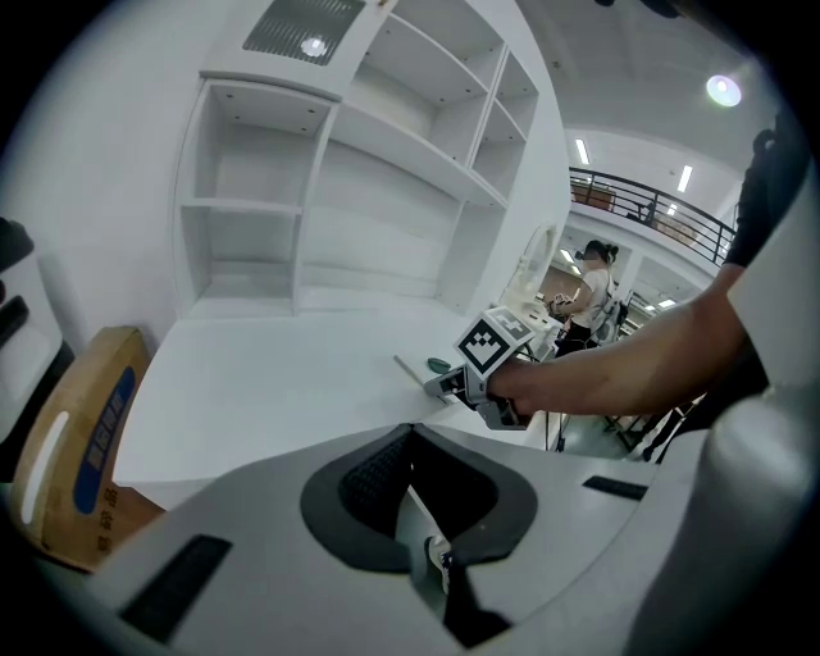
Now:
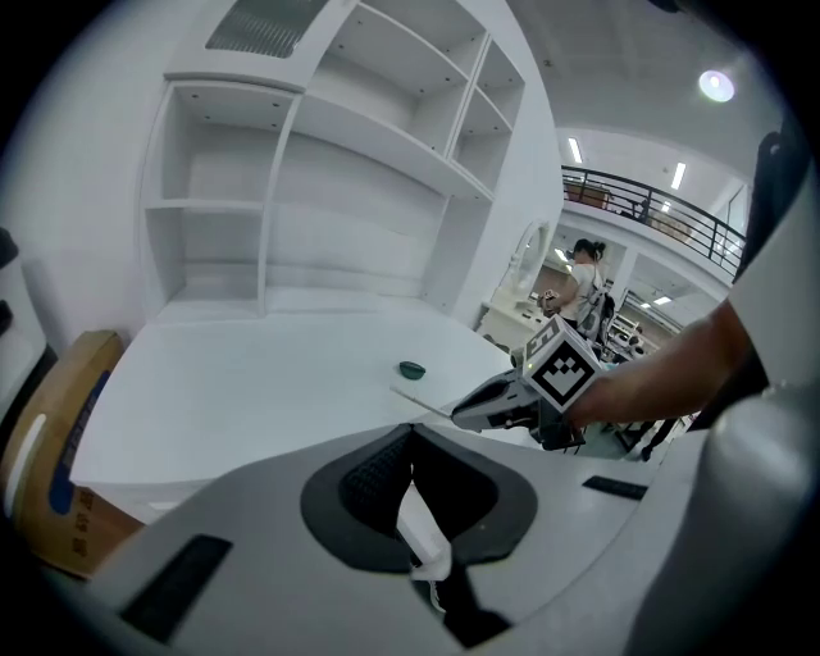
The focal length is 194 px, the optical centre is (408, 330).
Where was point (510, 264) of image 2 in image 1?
[518, 266]
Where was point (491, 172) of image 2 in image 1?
[505, 180]
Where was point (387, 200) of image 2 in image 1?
[407, 205]
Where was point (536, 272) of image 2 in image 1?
[543, 273]
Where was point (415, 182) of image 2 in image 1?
[434, 188]
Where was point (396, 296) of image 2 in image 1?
[413, 296]
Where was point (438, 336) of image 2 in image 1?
[456, 335]
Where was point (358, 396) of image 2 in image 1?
[397, 387]
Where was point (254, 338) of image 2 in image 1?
[293, 335]
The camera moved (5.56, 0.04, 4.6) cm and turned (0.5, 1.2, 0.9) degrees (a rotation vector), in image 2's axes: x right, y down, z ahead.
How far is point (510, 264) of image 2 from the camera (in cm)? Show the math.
In image 1: (518, 266)
Lens distortion: too large to triangulate
Depth ~ 144.9 cm
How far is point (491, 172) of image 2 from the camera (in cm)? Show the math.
In image 1: (505, 180)
Lens distortion: too large to triangulate
Depth ~ 61.2 cm
